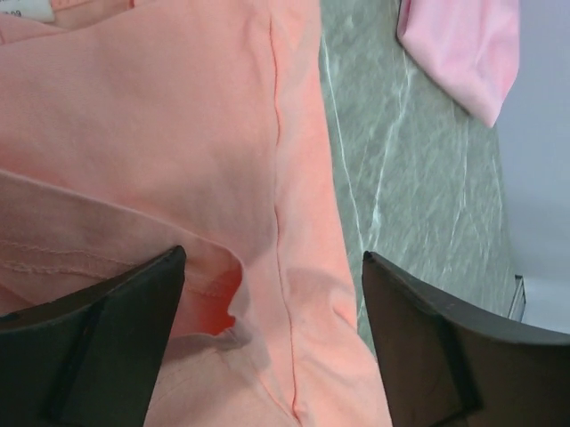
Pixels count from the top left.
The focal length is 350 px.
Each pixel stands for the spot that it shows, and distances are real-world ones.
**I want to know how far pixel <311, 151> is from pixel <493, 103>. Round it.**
31 cm

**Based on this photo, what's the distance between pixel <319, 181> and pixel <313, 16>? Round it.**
They're about 9 cm apart.

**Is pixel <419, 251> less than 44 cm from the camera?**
Yes

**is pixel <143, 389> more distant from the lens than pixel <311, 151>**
No

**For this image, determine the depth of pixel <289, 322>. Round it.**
Approximately 19 cm.

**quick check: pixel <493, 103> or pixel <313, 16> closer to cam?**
Pretty sure it's pixel <313, 16>.

